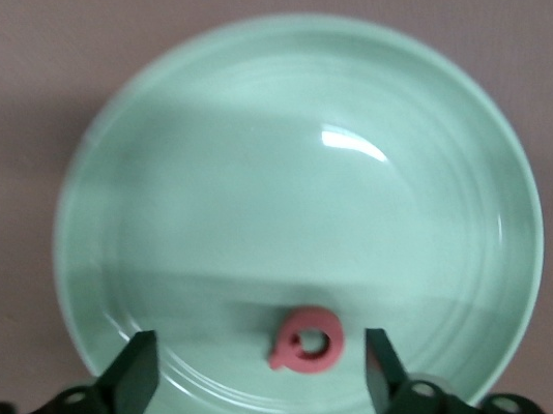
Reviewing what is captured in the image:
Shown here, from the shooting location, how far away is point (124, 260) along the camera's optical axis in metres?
0.181

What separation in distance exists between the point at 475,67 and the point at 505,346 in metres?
0.122

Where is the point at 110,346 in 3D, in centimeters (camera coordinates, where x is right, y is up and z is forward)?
(-7.4, -6.2, 18.0)

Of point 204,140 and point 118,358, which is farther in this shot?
point 204,140

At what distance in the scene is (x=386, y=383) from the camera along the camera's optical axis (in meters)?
0.116

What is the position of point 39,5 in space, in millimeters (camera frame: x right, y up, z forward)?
(-97, 83, 163)

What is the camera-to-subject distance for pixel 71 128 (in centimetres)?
17.4

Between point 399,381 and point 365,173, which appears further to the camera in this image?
point 365,173

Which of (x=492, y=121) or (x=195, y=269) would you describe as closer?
(x=492, y=121)

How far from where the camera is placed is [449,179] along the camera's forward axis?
173mm

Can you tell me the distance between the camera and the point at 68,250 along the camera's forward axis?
0.542ft

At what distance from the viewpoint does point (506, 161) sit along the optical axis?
0.157 meters

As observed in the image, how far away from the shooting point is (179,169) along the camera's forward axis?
0.173 metres

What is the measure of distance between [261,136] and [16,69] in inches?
4.22

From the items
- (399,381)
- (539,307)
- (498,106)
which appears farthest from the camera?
(539,307)

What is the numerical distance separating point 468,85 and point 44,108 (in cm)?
17.4

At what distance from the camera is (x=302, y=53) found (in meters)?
0.155

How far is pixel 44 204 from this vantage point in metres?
0.182

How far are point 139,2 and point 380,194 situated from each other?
130 mm

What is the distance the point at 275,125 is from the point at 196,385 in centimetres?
12.8

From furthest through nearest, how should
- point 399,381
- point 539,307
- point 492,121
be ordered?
point 539,307, point 492,121, point 399,381

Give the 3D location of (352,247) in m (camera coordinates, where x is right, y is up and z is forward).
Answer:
(0.035, -0.019, 0.182)

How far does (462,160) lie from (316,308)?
0.093 meters
